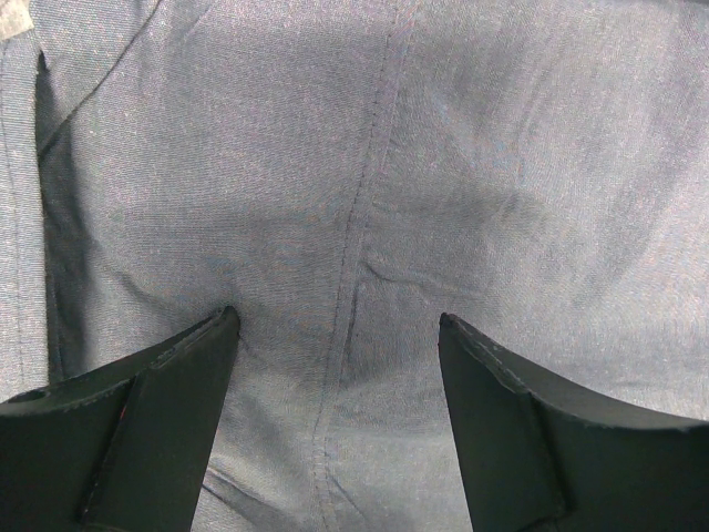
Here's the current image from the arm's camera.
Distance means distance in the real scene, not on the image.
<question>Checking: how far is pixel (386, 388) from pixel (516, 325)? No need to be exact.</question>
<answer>~0.06 m.</answer>
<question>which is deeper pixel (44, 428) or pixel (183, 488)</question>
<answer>Pixel (183, 488).</answer>
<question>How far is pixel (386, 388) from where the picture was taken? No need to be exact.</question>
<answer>~0.18 m.</answer>
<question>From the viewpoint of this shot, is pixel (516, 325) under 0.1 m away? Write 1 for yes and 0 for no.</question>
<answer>0</answer>
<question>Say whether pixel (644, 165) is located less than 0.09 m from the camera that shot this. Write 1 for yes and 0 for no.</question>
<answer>0</answer>
